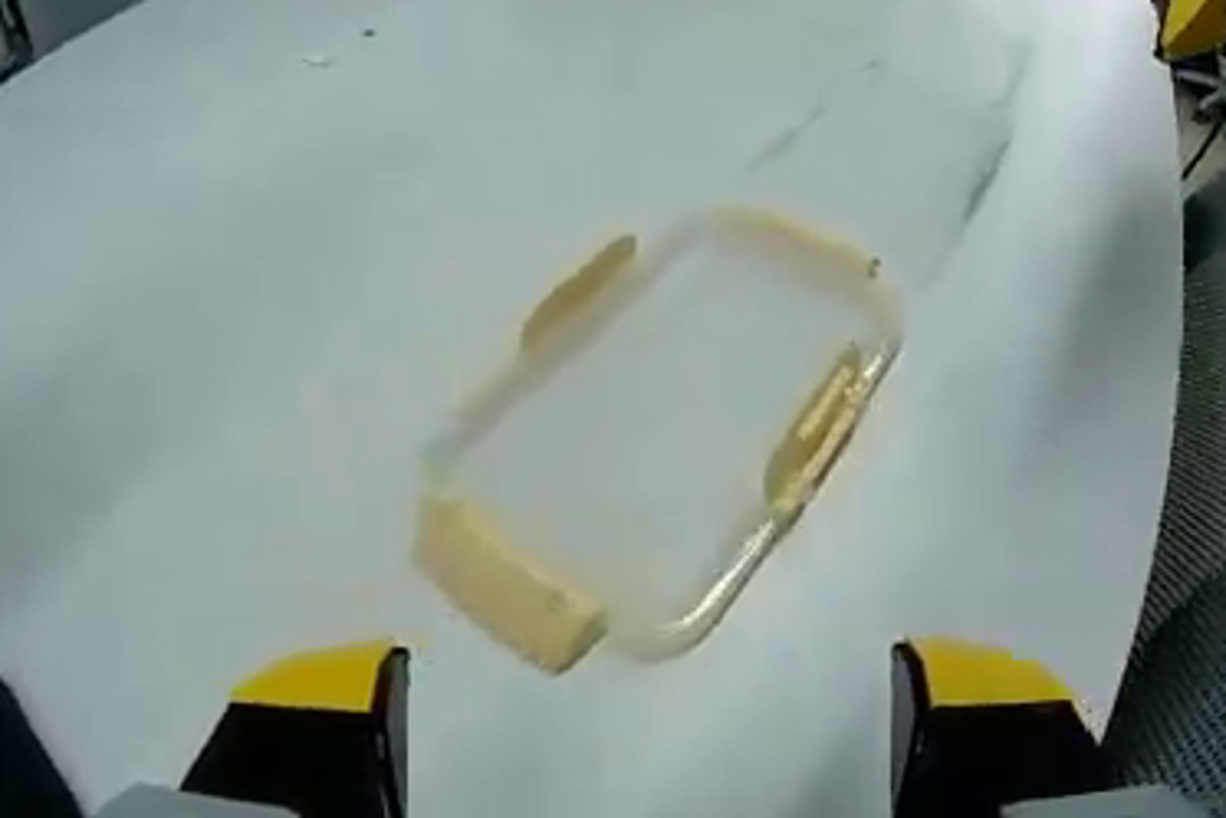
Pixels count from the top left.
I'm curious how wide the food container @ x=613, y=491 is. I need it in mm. 110 mm
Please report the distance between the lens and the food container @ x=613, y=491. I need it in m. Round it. 0.22 m
